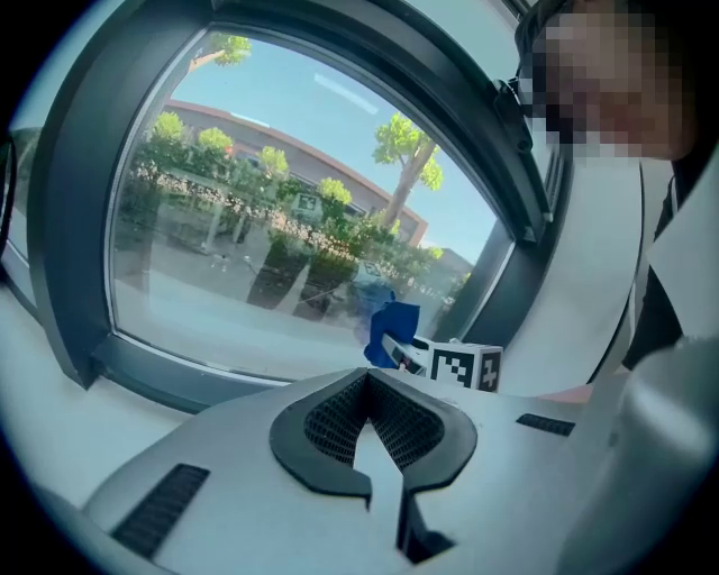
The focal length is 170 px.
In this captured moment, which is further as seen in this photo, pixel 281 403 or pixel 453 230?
pixel 453 230

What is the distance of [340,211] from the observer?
278 millimetres

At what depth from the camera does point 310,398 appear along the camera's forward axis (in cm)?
6.9

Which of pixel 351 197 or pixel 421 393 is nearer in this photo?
pixel 421 393

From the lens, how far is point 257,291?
28.6 centimetres

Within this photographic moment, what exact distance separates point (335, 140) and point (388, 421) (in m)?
0.342

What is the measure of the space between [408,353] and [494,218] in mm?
428

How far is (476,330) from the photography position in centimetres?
46.1

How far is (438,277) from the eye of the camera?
16.44 inches

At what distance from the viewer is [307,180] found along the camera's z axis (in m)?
0.237

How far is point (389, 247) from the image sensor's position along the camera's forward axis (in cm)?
33.9

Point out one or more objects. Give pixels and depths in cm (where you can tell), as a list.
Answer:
- blue cloth (393, 332): 29.7 cm
- glass (281, 225)

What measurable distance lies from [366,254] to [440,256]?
0.192 metres

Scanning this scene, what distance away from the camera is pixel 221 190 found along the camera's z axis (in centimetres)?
19.4

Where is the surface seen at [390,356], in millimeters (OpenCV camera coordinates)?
(46, 119, 275)

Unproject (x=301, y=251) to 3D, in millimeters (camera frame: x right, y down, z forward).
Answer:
(-108, -63, 286)

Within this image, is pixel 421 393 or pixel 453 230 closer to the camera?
pixel 421 393

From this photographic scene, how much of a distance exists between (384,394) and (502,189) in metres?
0.442
